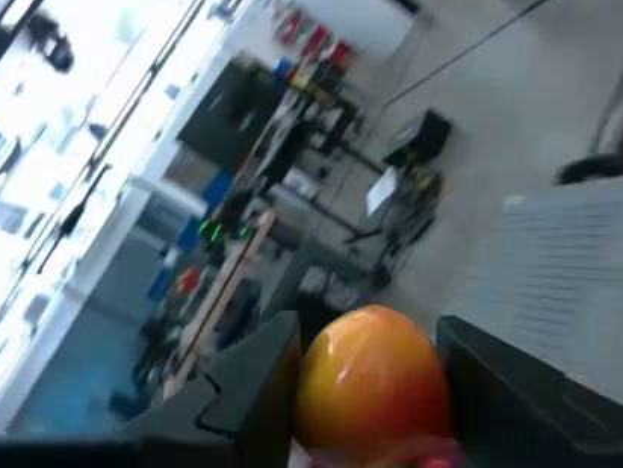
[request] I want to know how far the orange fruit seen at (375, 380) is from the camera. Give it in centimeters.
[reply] around 8 centimetres
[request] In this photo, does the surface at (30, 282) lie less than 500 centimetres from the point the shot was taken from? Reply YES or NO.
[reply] YES
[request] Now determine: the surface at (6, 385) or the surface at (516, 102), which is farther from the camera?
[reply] the surface at (6, 385)
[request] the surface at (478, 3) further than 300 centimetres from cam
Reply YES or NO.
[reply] YES
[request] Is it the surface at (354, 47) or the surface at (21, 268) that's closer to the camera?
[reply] the surface at (21, 268)
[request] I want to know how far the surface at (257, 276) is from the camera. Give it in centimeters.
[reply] around 338 centimetres
